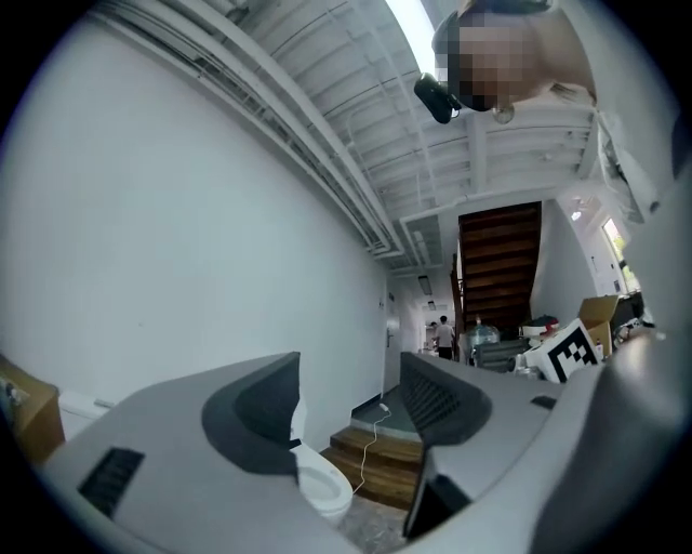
the surface at x=236, y=222 observed depth = 0.85 m
the surface at x=356, y=390 compared to the surface at x=231, y=266, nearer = the surface at x=231, y=266
the surface at x=358, y=366 observed depth = 1.80 m
